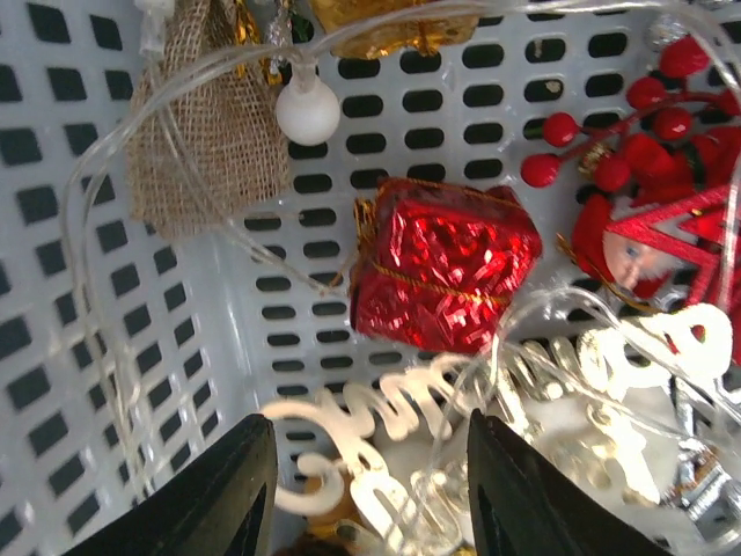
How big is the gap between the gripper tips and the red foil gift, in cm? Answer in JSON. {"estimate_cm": 4.2}
